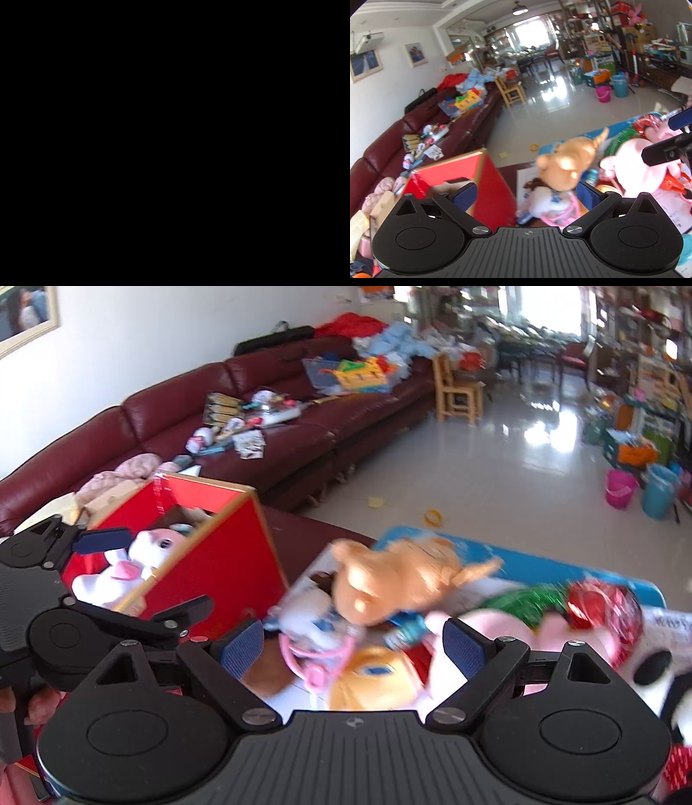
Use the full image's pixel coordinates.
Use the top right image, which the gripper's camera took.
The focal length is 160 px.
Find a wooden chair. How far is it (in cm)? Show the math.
Location: (510, 89)
Endpoints: (501, 95), (521, 85)
Apparent span = sqrt((521 - 501)^2 + (95 - 85)^2) = 22 px
Real span: about 38.2 cm
Depth = focal length * real span / apparent span = 160 * 38.2 / 22 = 277.8 cm
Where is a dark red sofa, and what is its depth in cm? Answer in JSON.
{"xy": [461, 138], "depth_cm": 140.3}
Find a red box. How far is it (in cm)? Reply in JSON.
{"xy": [491, 182], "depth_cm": 31.9}
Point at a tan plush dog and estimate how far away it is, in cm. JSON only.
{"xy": [570, 158], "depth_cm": 35.4}
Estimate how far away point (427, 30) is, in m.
2.125
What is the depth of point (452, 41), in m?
3.040
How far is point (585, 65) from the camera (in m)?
2.583
